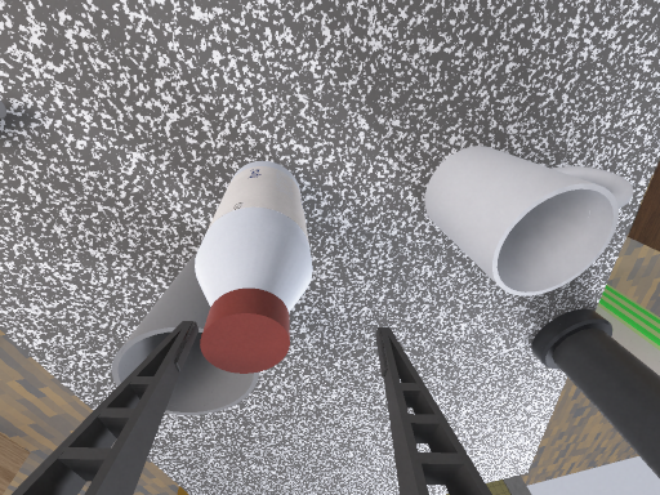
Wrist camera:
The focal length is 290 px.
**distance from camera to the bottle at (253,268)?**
11.2 centimetres

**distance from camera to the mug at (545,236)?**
20.9 centimetres

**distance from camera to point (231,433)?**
38.0 centimetres

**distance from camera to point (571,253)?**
19.0 centimetres

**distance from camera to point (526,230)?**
22.3 centimetres

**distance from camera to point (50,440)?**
176.4 centimetres

